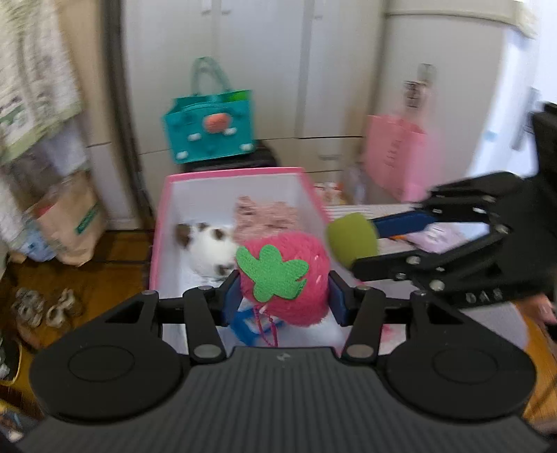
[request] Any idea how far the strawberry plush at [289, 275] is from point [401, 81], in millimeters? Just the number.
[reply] 1052
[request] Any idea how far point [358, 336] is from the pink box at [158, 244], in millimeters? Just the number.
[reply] 248
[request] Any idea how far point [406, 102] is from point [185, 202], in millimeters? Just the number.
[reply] 838
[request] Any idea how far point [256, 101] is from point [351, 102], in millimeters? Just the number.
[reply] 438
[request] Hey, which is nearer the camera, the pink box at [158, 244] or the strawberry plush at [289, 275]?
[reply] strawberry plush
